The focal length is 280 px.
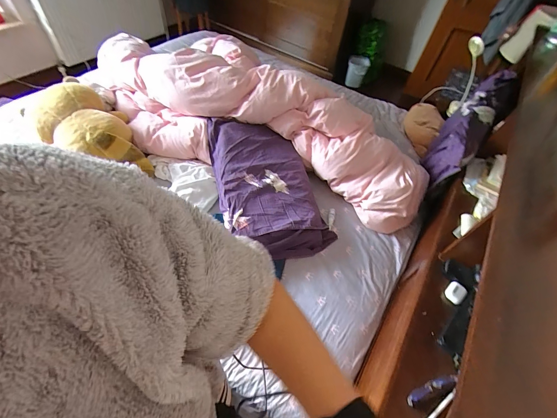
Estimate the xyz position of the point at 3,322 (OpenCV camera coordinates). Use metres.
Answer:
(-0.123, 0.051, 0.126)

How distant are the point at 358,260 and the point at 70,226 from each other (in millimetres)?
1020

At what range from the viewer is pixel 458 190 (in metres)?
1.03

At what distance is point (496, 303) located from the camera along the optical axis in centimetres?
42.8

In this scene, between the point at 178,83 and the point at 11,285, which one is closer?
the point at 11,285

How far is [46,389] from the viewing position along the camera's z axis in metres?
0.14

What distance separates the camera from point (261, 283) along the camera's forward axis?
0.30 metres

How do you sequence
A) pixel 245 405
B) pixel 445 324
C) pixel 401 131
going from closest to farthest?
1. pixel 445 324
2. pixel 245 405
3. pixel 401 131

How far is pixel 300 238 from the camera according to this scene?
1031mm

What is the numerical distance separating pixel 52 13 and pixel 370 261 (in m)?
2.57

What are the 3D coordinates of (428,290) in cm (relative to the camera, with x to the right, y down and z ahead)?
(42.1, 23.0, 78.9)

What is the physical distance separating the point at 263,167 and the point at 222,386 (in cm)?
83.0

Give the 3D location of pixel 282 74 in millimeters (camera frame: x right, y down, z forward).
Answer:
(17, -539, 1128)

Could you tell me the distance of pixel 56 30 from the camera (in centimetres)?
196.9

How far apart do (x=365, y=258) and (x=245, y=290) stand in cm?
86.8

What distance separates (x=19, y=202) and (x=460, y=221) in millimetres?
1074

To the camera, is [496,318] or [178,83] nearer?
[496,318]

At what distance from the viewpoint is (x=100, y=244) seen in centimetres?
15.0

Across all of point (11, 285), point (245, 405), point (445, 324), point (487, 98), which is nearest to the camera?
point (11, 285)

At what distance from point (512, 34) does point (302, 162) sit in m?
1.27

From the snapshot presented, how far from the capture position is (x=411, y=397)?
2.010ft

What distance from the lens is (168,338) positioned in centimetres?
17.3
